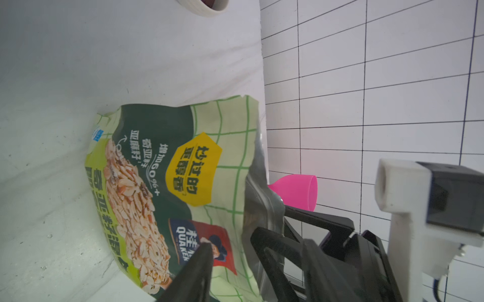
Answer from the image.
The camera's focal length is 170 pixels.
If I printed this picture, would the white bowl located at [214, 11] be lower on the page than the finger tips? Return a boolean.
False
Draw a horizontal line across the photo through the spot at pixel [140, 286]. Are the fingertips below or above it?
Above
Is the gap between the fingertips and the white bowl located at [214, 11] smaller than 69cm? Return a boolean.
True
